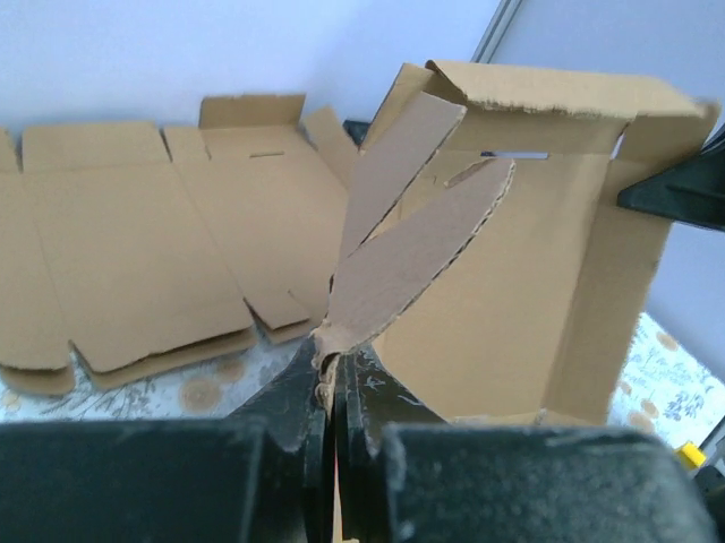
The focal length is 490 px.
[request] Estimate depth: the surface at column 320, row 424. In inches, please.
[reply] 2.9 inches
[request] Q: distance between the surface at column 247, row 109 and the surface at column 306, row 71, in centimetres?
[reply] 11.2 centimetres
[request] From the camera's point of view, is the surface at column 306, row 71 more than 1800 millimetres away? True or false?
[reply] false
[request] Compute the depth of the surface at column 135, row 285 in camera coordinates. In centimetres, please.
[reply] 51.1 centimetres
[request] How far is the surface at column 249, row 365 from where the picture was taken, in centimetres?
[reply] 50.3 centimetres
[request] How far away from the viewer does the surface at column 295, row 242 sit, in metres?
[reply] 0.644 metres
